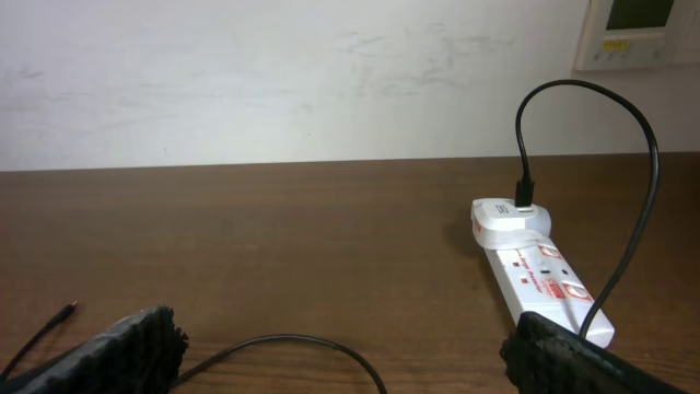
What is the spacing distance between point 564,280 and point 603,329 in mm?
53

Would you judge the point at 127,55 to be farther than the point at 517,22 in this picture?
Yes

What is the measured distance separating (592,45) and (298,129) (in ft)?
1.56

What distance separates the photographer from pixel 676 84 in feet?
1.82

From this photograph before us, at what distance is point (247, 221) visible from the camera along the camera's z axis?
48.0 cm

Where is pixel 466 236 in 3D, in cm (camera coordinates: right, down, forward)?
(14.4, 4.9, 42.6)

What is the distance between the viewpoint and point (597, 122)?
0.59 m

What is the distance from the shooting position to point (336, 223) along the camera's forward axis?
46.7cm

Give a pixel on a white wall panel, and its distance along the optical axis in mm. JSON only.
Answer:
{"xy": [645, 31], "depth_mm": 515}

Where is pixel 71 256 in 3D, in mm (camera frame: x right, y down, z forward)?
(-335, 74, 428)

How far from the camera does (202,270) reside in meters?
0.39

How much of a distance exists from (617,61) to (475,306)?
0.47 meters

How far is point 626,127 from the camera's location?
592 millimetres

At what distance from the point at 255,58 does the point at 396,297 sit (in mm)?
434

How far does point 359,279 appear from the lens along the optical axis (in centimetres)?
37.1

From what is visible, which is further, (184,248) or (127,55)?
(127,55)

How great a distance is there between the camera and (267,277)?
14.93 inches

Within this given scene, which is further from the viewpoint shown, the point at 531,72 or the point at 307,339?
the point at 531,72
